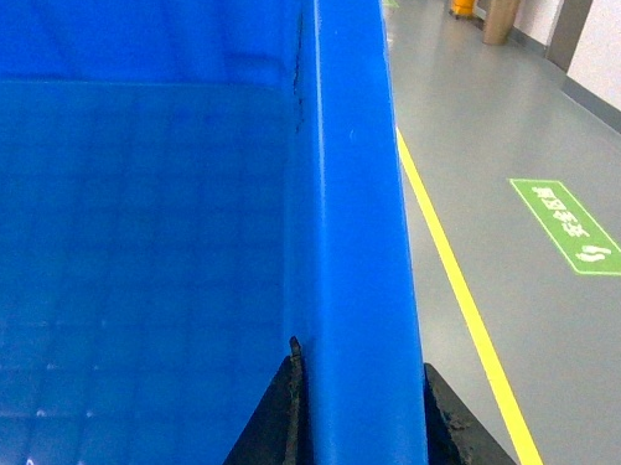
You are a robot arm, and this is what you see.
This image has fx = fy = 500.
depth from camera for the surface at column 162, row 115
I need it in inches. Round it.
It's roughly 11 in from the lens.
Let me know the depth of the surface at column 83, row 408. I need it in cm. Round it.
21 cm or so.
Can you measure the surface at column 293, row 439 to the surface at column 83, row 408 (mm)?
About 176 mm apart.
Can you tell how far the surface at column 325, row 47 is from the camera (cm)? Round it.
I'd estimate 10 cm.
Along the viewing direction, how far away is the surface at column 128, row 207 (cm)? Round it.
Approximately 25 cm.
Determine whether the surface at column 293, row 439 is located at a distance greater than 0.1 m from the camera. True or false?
False
